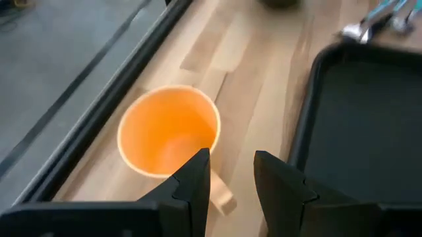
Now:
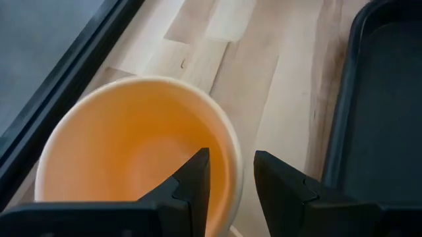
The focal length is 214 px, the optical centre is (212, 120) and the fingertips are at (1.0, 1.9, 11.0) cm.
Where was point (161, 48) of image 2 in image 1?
[178, 75]
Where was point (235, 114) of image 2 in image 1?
[230, 123]
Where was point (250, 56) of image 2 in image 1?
[242, 83]
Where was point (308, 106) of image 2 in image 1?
[282, 119]
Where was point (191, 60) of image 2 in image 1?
[200, 85]
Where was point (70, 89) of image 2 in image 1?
[115, 98]
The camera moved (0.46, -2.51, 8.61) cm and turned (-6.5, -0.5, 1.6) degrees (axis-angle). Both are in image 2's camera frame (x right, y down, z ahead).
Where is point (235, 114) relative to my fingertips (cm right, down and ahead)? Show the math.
In image 1: (230, 123)
Lens distortion: small
Without the rotation = (230, 123) rotated by (6.5, 0.5, -1.6) degrees = (232, 98)
Disparity in y = 98 − 114 = -16 px
Pixels from centre = 98 − 120 = -22 px
Depth = (focal length × move down − pixels from centre × move ahead) / disparity = (214 × (-2.51) − (-22) × 8.61) / (-16) = (-537.14 − (-189.42)) / (-16) = -347.72 / (-16) = 21.7 cm
Right of the camera = (x − centre x) × depth / focal length = (235 − 212) × 21.7 / 214 = 2.3 cm
Down from the camera = (y − centre y) × depth / focal length = (114 − 120) × 21.7 / 214 = -0.6 cm
From the fingertips = (right, down, depth) − fingertips = (2.3, -0.6, 21.7) − (1.0, 1.9, 11.0) = (1.3, -2.5, 10.7) cm
Between the fingers? no
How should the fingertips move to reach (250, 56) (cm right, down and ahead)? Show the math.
In image 1: (242, 83)
Lens distortion: small
Without the rotation = (242, 83) rotated by (6.5, 0.5, -1.6) degrees = (243, 56)
Disparity in x = 243 − 250 = -7 px, too small to triangulate
Depth ≈ 25.2 cm
Right of the camera = (x − centre x) × depth / focal length = (250 − 212) × 25.2 / 214 = 4.5 cm
Down from the camera = (y − centre y) × depth / focal length = (56 − 120) × 25.2 / 214 = -7.5 cm
From the fingertips = (right, down, depth) − fingertips = (4.5, -7.5, 25.2) − (1.0, 1.9, 11.0) = (3.5, -9.4, 14.2) cm
Between the fingers? no
